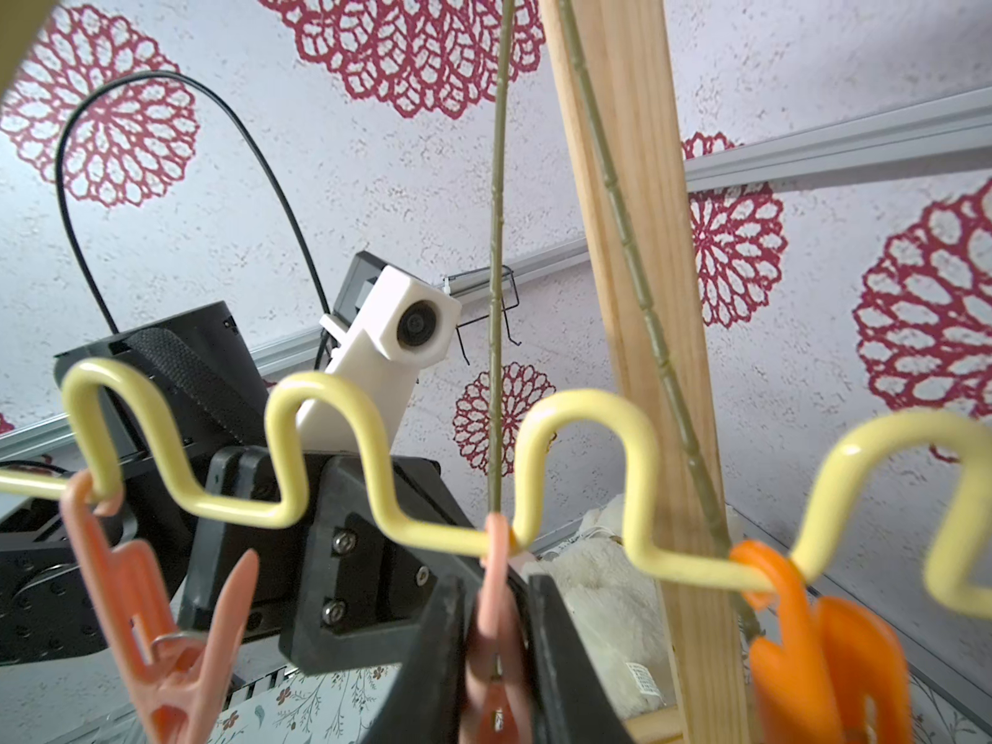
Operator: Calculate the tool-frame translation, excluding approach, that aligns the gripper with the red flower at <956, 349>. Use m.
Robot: right 0.333 metres, down 0.038 metres
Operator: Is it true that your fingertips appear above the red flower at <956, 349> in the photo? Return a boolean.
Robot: false
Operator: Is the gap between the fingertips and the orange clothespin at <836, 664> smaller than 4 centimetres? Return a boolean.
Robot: false
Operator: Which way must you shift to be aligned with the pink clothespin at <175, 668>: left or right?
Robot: left
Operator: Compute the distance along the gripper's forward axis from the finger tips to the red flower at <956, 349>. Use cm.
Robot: 21.4 centimetres
